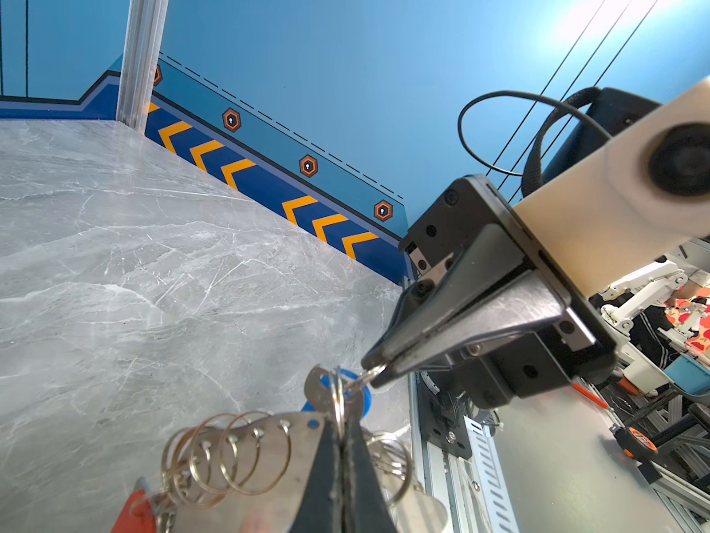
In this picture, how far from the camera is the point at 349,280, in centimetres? roughly 58 cm
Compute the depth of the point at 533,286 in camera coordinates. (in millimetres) roughly 125 mm
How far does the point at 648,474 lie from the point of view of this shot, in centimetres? roughly 57 cm
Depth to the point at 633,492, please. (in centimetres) roughly 51 cm
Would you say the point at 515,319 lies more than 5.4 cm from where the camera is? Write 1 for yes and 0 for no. 1
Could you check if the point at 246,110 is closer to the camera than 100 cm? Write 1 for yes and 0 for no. 1
